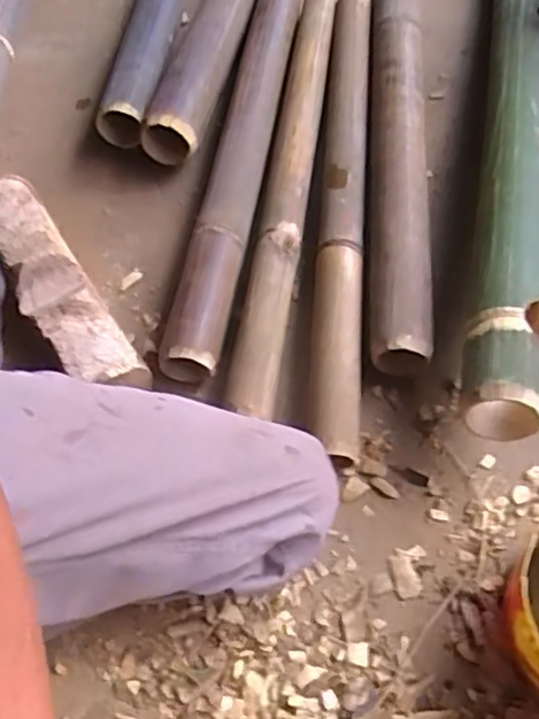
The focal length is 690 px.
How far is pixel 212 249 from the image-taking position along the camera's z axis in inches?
27.37

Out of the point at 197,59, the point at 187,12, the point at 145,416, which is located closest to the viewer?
the point at 145,416

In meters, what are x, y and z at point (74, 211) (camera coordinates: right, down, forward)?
(-0.230, -0.175, 0.811)

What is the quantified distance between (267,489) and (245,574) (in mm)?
66

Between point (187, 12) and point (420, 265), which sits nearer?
point (420, 265)

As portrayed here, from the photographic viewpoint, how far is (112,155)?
0.84m

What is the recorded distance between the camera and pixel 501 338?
0.54 meters

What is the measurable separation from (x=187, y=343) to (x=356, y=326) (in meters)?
0.16

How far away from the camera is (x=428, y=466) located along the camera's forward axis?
60.7cm

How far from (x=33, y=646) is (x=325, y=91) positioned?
2.396 feet

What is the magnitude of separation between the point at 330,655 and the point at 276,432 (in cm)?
17.6

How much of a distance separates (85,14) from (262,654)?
3.064 feet

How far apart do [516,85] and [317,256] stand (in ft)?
0.90

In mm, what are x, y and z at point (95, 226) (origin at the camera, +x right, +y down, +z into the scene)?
(-200, -154, 794)

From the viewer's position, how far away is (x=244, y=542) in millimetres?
494

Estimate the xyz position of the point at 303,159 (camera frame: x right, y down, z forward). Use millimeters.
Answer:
(39, -229, 776)

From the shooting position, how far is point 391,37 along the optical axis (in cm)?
82.9

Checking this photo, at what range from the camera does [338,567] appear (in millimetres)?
577

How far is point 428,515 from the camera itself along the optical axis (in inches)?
23.19

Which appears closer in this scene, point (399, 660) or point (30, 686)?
point (30, 686)

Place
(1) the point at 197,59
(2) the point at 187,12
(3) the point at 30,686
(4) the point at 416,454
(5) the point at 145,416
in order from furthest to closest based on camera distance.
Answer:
(2) the point at 187,12 > (1) the point at 197,59 > (4) the point at 416,454 > (5) the point at 145,416 > (3) the point at 30,686

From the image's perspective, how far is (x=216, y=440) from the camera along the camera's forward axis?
507mm

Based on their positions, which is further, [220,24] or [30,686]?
[220,24]
